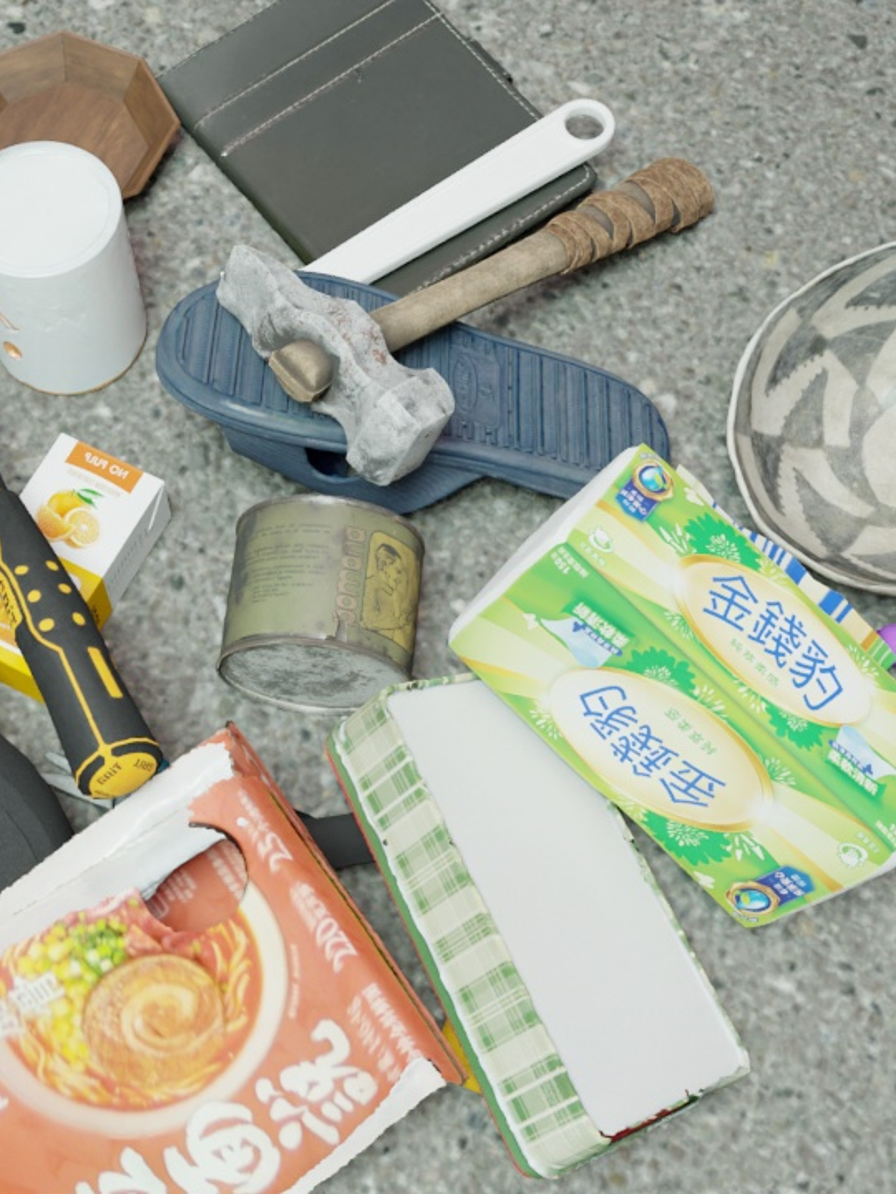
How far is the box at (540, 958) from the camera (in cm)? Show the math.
Edges: (403, 683), (639, 1130)
True size ≈ 21.5 cm
Apparent size = √((639 − 403)² + (1130 − 683)²) = 505 px
Focal length ≈ 1520 px
Depth = focal length × true size / apparent size = 1520 × 21.5 / 505 = 64.7 cm
